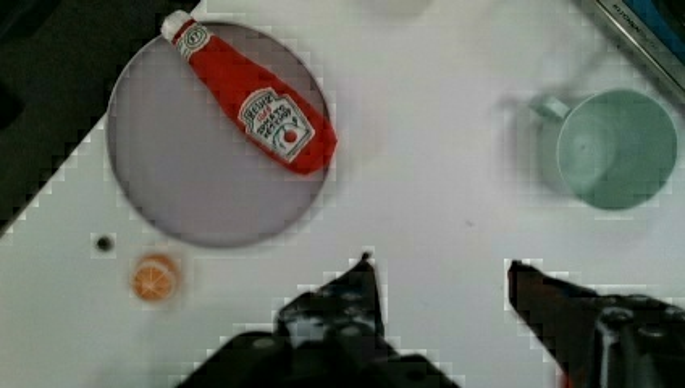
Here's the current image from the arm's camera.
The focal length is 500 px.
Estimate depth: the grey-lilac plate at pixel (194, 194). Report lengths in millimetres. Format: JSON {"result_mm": 613}
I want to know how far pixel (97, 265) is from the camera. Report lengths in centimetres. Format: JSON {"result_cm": 63.0}
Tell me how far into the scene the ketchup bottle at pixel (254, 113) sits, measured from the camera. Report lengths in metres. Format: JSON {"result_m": 0.534}
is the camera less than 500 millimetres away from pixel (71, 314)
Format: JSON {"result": false}
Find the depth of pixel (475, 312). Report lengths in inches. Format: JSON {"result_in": 25.3}
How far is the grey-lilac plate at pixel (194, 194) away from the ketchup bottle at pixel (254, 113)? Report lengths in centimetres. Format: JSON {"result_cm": 14.7}
